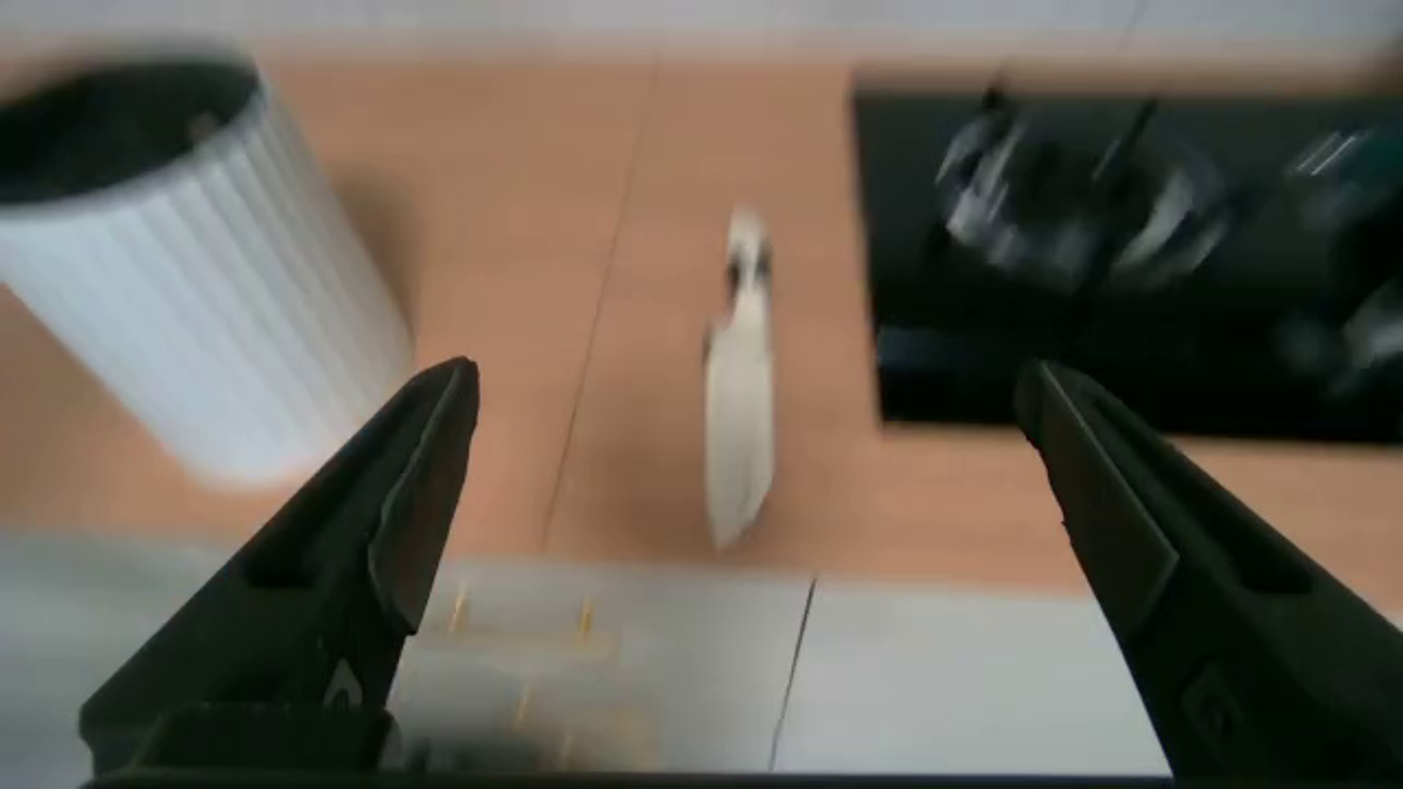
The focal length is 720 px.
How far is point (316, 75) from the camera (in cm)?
77.6
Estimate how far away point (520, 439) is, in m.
0.463
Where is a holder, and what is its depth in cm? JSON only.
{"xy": [187, 277], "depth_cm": 32.4}
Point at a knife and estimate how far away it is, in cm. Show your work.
Pixel: (742, 395)
Edge pixels: (706, 379), (772, 379)
Apparent size = 772 - 706 = 66 px
Physical size ~ 4.4 cm
Distance from the camera = focal length * physical size / apparent size = 720 * 4.4 / 66 = 48.0 cm
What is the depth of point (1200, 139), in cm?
65.0
